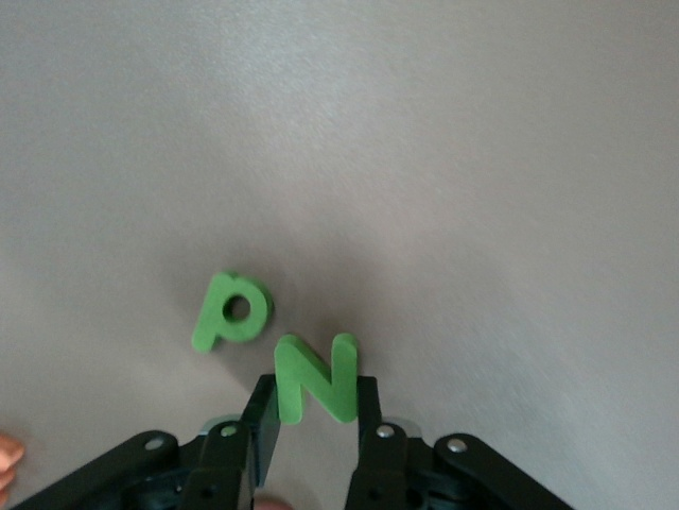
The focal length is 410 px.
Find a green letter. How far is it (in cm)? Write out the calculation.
Location: (300, 369)
Opposite edges: (276, 379), (357, 378)
Span in pixels = √((357 - 276)² + (379 - 378)²) = 81 px
Real span ≈ 3.0 cm
Depth = focal length · real span / span in pixels = 410 · 3.0 / 81 = 15.2 cm
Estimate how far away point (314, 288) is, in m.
0.161
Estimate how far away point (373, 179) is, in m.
0.154
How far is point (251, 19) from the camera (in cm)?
14.6
